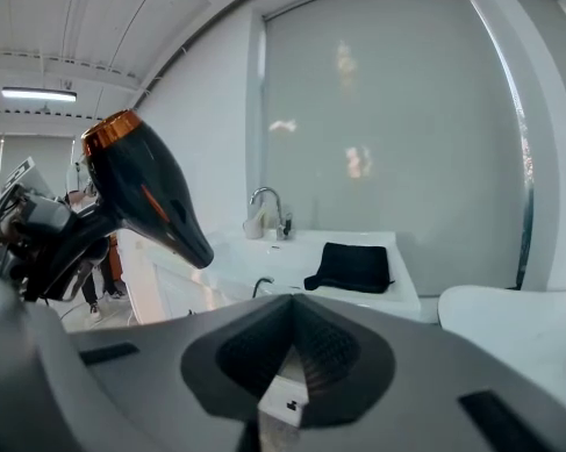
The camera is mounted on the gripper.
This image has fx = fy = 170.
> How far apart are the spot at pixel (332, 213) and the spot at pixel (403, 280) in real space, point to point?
About 57.5 cm
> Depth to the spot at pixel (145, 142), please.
About 12.3 cm
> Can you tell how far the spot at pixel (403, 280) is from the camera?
About 34.7 cm
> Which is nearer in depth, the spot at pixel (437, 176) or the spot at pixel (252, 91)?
The spot at pixel (437, 176)
